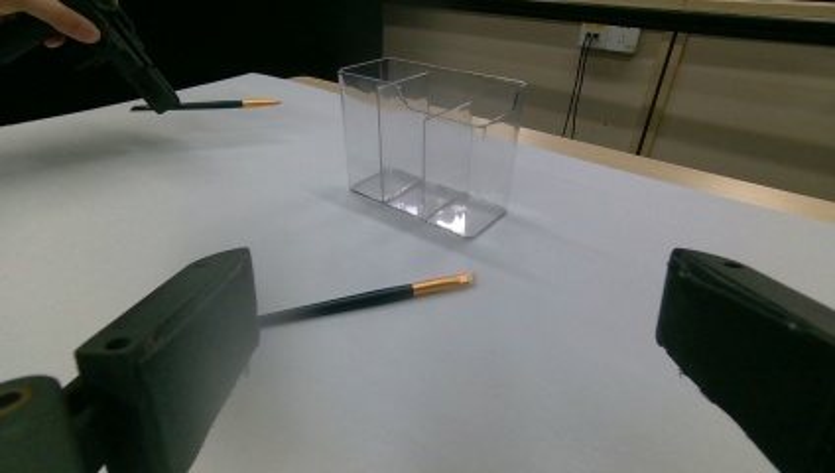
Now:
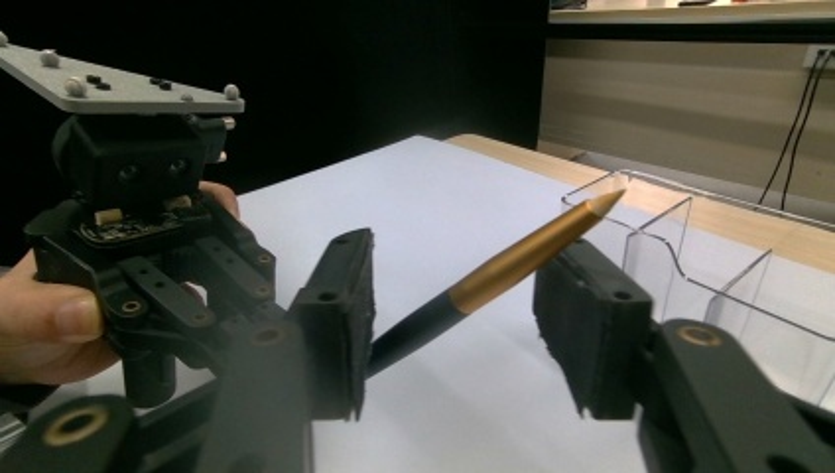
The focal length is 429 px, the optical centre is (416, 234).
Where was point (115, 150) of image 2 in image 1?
out of view
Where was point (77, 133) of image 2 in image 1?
moved
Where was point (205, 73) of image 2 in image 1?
out of view
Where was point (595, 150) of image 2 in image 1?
hidden
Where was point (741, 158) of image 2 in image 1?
[542, 119]
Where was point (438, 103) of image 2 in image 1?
[281, 59]
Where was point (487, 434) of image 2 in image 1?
[289, 243]
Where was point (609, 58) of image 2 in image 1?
[440, 28]
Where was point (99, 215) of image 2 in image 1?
out of view
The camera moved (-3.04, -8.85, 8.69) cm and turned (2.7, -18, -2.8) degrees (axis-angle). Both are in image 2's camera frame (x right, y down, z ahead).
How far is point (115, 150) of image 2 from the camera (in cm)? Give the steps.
Match in image 1: out of view, so can't triangulate
Estimated depth ≈ 15.3 cm
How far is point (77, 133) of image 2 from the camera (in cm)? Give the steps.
Match in image 1: it moved, so can't triangulate
Estimated depth ≈ 15.0 cm
